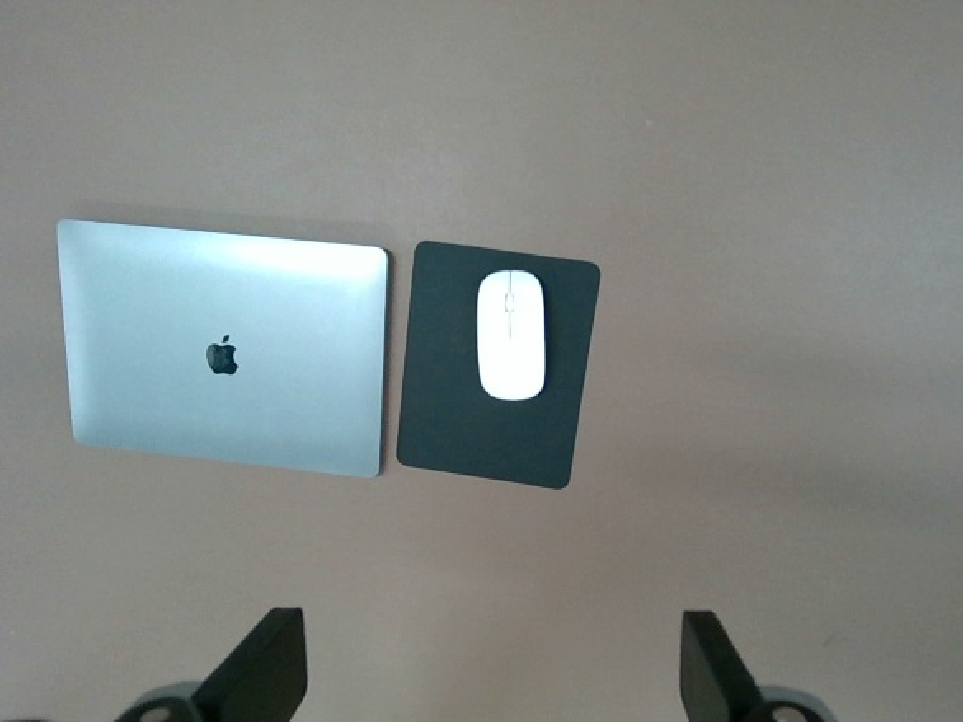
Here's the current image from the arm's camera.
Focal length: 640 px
Along the gripper's pointing direction, how far is the fingertip plane from the mouse near (512, 305)? -> Around 39.1 centimeters to go.
State the up/down offset of the mouse near (512, 305) from the gripper's pointing line in the gripper's own frame. -> Around 11.1 centimeters up, I think.
